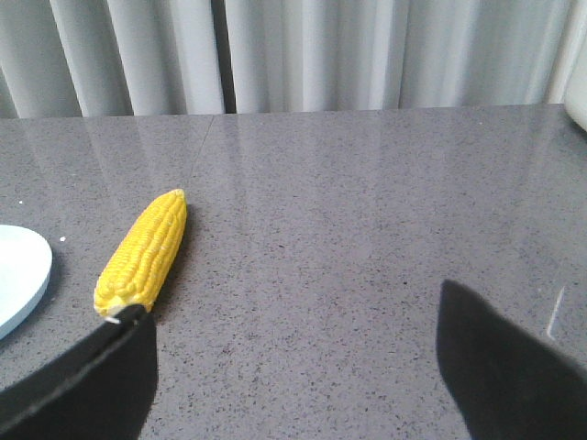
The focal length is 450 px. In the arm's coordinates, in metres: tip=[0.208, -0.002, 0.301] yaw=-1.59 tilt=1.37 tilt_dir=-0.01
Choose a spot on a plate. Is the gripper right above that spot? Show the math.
Plate: at (25, 252)
Where the gripper would land: below the image
Offset right in the image ≈ -0.278 m
Offset up in the image ≈ 0.272 m
Image right, in the arm's axes = (cos(yaw), sin(yaw)) = (cos(-1.59), sin(-1.59)) = (-0.019, -1.000)
Image up, in the arm's axes = (-sin(yaw), cos(yaw)) = (1.000, -0.019)
Move = offset right × image right + offset up × image up = -0.278 × (-0.019, -1.000) + 0.272 × (1.000, -0.019) = (0.277, 0.273) m
Goal = tip + move = (0.208, -0.002) + (0.277, 0.273) = (0.485, 0.271) m
Length of the move = √(0.277² + 0.273²) = 0.389 m
Lined up (within 0.02 m)? 0.389 ≥ 0.02, so no
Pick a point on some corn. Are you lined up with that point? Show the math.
Corn: at (133, 275)
Where the gripper would land: below the image
Offset right in the image ≈ -0.140 m
Offset up in the image ≈ 0.193 m
Image right, in the arm's axes = (cos(yaw), sin(yaw)) = (cos(-1.59), sin(-1.59)) = (-0.019, -1.000)
Image up, in the arm's axes = (-sin(yaw), cos(yaw)) = (1.000, -0.019)
Move = offset right × image right + offset up × image up = -0.140 × (-0.019, -1.000) + 0.193 × (1.000, -0.019) = (0.196, 0.136) m
Goal = tip + move = (0.208, -0.002) + (0.196, 0.136) = (0.404, 0.134) m
Length of the move = √(0.196² + 0.136²) = 0.239 m
Lined up (within 0.02 m)? 0.239 ≥ 0.02, so no
